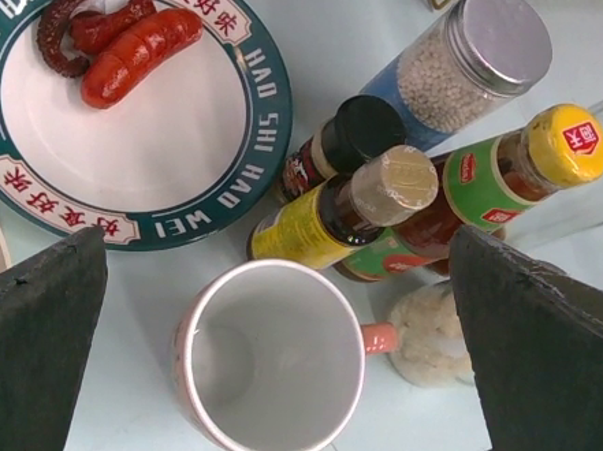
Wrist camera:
Q: Which of the yellow-capped sauce bottle seen at (337, 217) or the mug survives longer if the picture is cropped upward from its bottom?
A: the yellow-capped sauce bottle
Q: With pixel rows counted downward from the top edge, which has the larger row number, the yellow-capped sauce bottle seen at (337, 217) or the mug?
A: the mug
